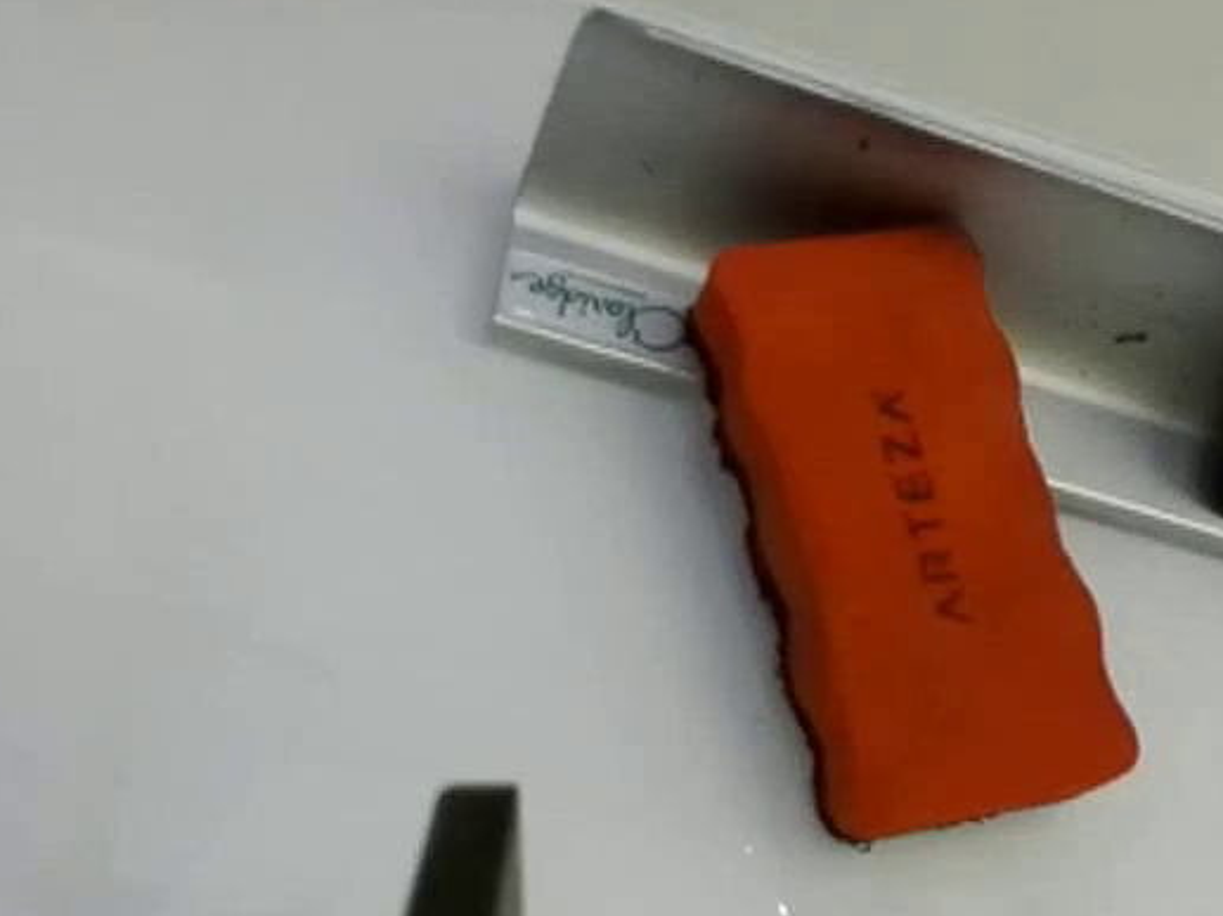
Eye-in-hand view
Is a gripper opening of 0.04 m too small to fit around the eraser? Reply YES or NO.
YES.
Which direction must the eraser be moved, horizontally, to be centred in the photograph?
Left.
